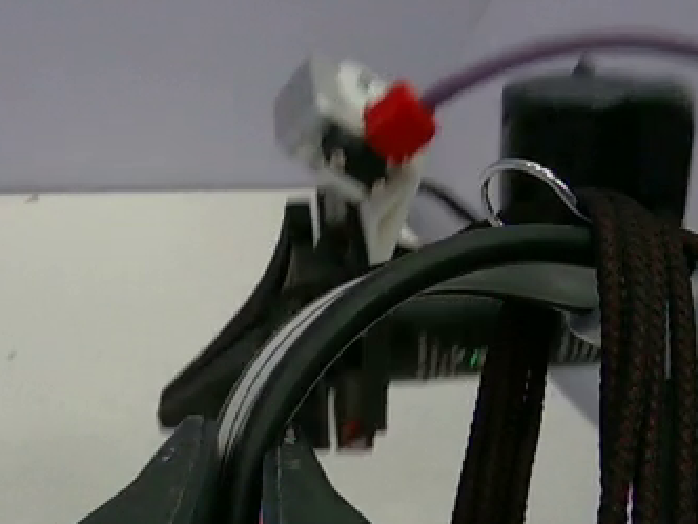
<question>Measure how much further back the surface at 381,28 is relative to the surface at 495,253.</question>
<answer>761mm</answer>
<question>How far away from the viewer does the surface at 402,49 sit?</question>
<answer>954mm</answer>
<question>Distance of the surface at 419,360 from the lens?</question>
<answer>336mm</answer>
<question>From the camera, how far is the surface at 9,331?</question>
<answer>614mm</answer>
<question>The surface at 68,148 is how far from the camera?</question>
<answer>769mm</answer>
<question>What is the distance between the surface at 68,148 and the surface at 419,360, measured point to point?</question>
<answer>544mm</answer>
